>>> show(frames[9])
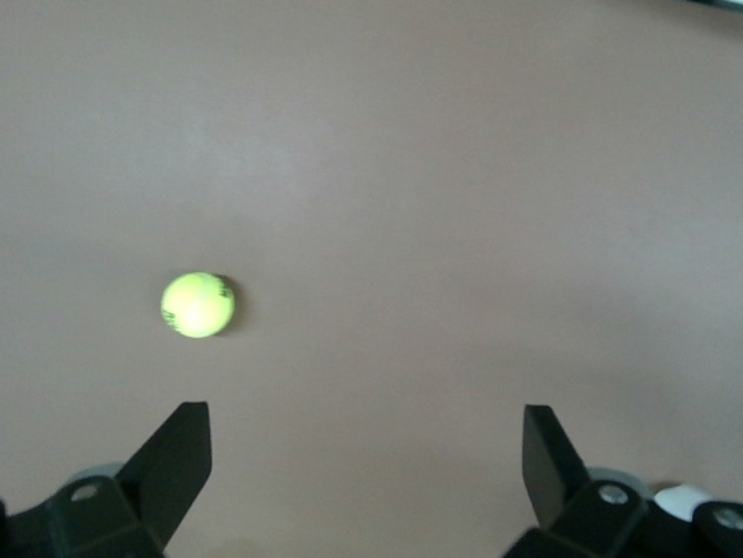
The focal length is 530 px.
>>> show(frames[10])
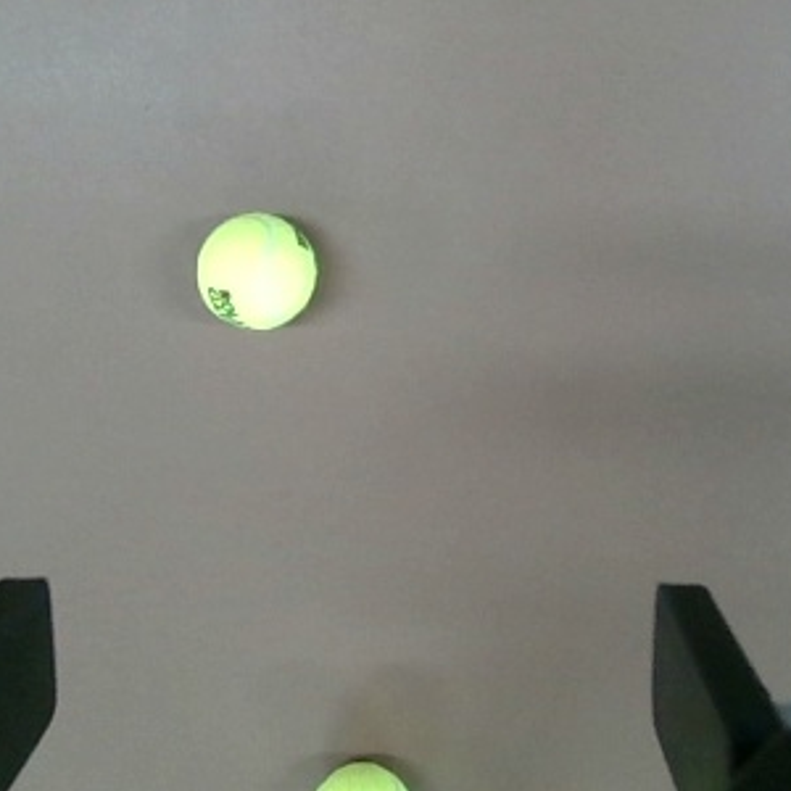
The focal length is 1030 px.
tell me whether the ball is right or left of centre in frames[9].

left

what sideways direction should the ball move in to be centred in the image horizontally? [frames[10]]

right

